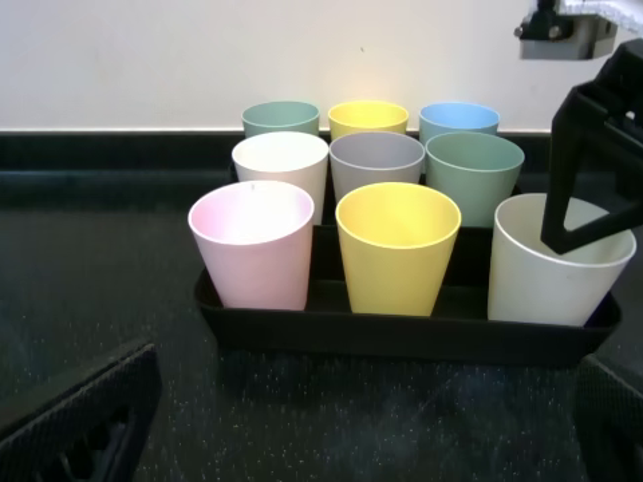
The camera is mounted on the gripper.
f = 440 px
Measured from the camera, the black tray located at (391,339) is 27 cm away.
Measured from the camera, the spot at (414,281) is 26 cm away.
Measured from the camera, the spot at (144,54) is 48 cm away.
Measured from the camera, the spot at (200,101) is 50 cm away.
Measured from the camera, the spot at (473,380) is 27 cm away.
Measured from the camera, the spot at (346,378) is 27 cm away.
